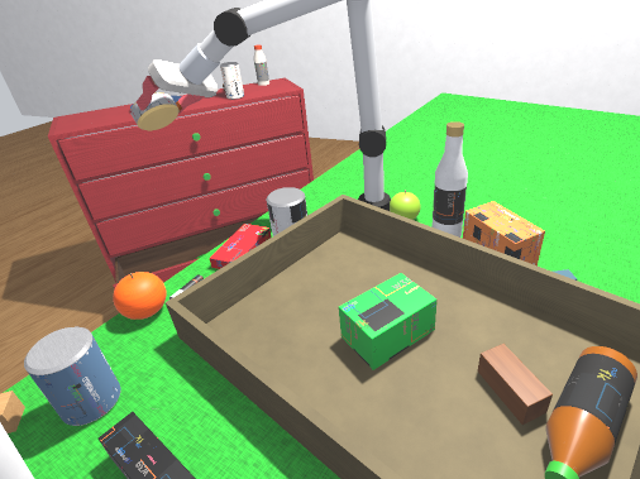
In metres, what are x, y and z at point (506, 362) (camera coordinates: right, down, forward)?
(0.241, 0.159, 0.539)

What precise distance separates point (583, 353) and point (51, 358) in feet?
2.150

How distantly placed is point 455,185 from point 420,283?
7.56 inches

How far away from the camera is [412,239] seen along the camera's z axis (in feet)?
2.546

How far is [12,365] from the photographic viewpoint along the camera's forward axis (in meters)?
1.728

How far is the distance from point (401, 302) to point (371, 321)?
0.187ft

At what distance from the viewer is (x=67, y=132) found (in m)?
1.431

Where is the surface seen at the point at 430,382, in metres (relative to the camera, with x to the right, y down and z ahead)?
(0.150, 0.193, 0.572)

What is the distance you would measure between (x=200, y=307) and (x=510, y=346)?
473mm

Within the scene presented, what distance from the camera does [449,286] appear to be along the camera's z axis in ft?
2.366

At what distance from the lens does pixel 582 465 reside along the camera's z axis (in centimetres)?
42.2

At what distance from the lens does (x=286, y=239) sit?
77.9 centimetres

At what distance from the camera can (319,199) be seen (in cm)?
102.0

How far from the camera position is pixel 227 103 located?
1.568 metres

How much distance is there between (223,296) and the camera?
28.16 inches

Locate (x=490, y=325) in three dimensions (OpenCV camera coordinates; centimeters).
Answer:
(26.2, 13.2, 64.1)

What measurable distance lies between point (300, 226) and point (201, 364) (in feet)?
0.948
